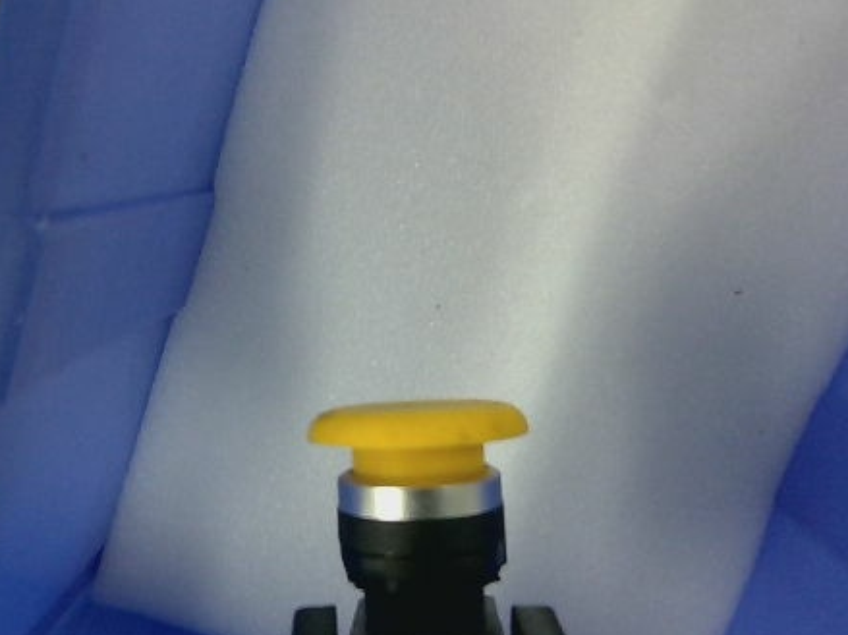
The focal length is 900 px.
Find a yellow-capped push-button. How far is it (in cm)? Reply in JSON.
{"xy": [406, 442], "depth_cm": 14.9}
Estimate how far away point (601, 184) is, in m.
0.234
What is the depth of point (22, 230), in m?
0.134
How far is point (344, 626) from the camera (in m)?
0.260
